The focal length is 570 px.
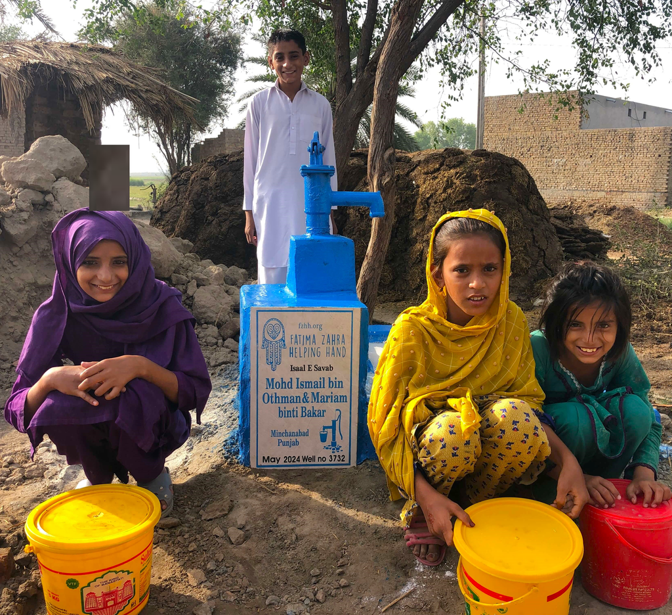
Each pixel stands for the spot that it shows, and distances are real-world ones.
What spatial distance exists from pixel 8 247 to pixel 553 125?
15.6 metres

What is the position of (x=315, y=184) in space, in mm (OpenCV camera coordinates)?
(-88, -539, 2506)

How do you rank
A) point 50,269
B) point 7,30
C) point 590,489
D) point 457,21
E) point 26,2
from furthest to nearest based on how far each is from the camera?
point 7,30 > point 457,21 > point 26,2 > point 50,269 > point 590,489

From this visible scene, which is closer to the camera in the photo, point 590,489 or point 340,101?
point 590,489

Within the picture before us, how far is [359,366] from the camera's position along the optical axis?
233 centimetres

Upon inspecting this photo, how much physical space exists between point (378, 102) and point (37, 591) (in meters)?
3.80

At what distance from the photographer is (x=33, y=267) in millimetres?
4062

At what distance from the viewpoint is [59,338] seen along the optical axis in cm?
187

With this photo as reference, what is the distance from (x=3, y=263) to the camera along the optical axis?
3943 mm

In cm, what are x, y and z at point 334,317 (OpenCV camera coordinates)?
(-1, 4, 226)

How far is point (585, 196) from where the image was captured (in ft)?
52.4

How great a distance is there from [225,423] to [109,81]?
543 cm

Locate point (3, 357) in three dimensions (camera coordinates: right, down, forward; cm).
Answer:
(-211, 31, 362)

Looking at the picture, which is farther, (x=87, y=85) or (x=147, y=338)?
(x=87, y=85)

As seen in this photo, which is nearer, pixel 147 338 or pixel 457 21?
pixel 147 338

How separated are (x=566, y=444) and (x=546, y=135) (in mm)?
16389

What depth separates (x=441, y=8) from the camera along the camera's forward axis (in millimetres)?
4867

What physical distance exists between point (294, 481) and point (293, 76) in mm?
2296

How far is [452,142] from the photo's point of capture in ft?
233

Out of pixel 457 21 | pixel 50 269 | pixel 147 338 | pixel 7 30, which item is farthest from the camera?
pixel 7 30

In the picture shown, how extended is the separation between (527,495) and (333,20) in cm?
506

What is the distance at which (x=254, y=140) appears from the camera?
137 inches

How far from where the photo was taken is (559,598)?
1.37 metres
